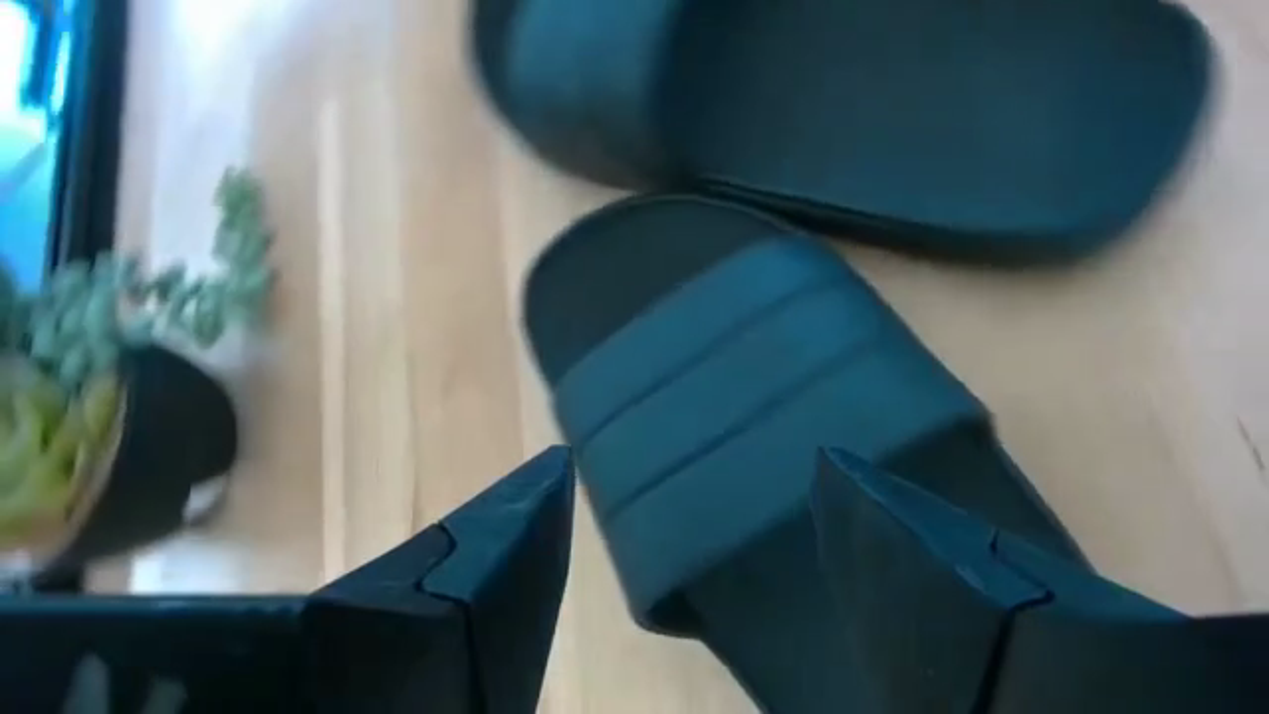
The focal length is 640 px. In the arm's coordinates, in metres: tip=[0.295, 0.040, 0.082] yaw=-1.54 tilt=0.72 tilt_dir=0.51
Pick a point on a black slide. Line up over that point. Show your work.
Black slide: pixel (954, 127)
Spot straight below the gripper: (757, 493)
Offset right in the picture ≈ 0.057 m
Offset up in the picture ≈ 0.105 m
Picture right, in the arm's axes = (cos(yaw), sin(yaw)) = (cos(-1.54), sin(-1.54)) = (0.031, -1.000)
Picture up, in the arm's axes = (-sin(yaw), cos(yaw)) = (1.000, 0.031)
Move = offset right × picture right + offset up × picture up = 0.057 × (0.031, -1.000) + 0.105 × (1.000, 0.031) = (0.107, -0.054) m
Target = tip + move = (0.295, 0.040) + (0.107, -0.054) = (0.402, -0.014) m
Distance to move = √(0.107² + (-0.054)²) = 0.120 m
Already lined up (within 0.02 m)? 0.120 ≥ 0.02, so no
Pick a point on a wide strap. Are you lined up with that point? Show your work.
Wide strap: pixel (583, 60)
Spot straight below the gripper: (757, 493)
Offset right in the picture ≈ -0.045 m
Offset up in the picture ≈ 0.132 m
Picture right, in the arm's axes = (cos(yaw), sin(yaw)) = (cos(-1.54), sin(-1.54)) = (0.031, -1.000)
Picture up, in the arm's axes = (-sin(yaw), cos(yaw)) = (1.000, 0.031)
Move = offset right × picture right + offset up × picture up = -0.045 × (0.031, -1.000) + 0.132 × (1.000, 0.031) = (0.131, 0.049) m
Target = tip + move = (0.295, 0.040) + (0.131, 0.049) = (0.426, 0.089) m
Distance to move = √(0.131² + 0.049²) = 0.140 m
Lined up (within 0.02 m)? 0.140 ≥ 0.02, so no
